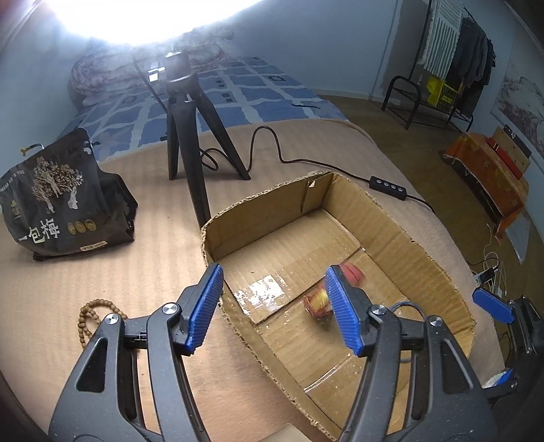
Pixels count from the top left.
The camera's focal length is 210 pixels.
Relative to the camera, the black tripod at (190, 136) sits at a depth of 0.18 m.
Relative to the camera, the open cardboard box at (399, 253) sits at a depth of 0.20 m.
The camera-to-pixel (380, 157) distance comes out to 0.39 m.
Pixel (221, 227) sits 0.19 m from the camera.
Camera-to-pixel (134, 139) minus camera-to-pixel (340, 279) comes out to 0.28 m.
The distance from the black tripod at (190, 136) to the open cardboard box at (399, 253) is 0.25 m.
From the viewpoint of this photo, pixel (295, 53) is 1.18 m away.
